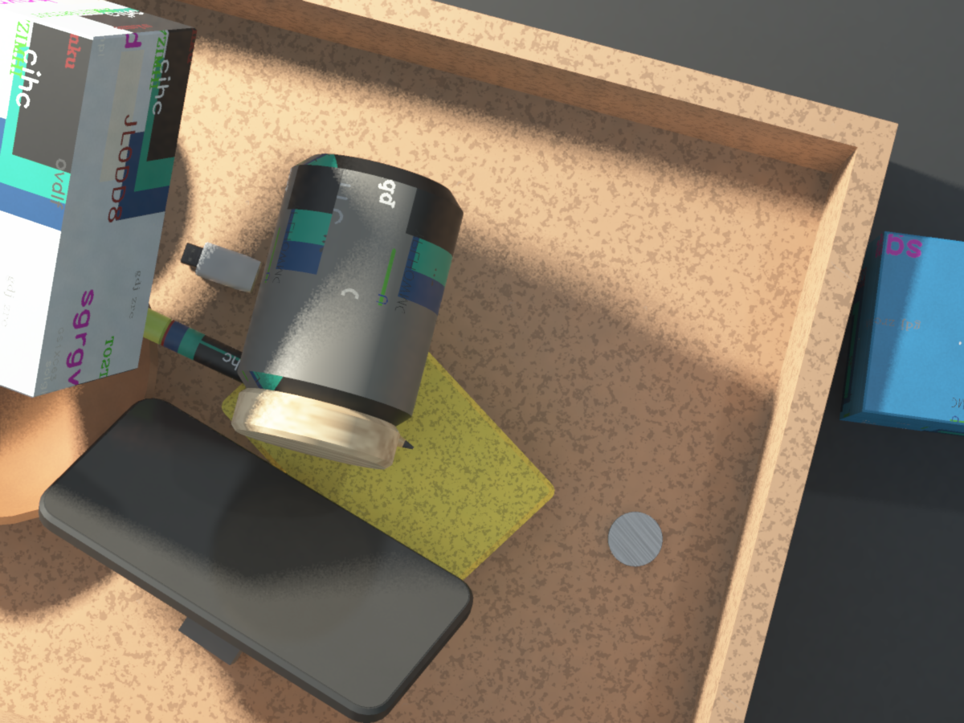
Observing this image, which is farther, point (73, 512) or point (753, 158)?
point (753, 158)

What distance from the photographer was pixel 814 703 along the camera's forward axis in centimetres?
106.3

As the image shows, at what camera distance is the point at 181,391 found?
3.501 ft

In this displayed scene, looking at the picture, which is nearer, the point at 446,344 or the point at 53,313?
the point at 53,313

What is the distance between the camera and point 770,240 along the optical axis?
1072 mm

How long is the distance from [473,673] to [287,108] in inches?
8.87

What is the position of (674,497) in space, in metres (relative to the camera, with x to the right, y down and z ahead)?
(0.073, 0.051, 1.065)

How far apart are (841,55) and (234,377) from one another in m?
0.26

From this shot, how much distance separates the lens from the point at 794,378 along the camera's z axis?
3.313 ft

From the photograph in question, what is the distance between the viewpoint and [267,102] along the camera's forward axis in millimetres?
1075

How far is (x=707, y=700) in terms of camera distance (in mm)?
1014

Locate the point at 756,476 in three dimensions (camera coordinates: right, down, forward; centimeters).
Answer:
(10.3, 4.3, 105.5)

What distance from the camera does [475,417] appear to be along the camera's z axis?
3.401 feet

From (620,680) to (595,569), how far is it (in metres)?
0.04

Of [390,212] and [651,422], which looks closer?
[390,212]

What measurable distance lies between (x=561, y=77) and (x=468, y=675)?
22.7cm

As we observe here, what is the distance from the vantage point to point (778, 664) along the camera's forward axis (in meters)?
1.06
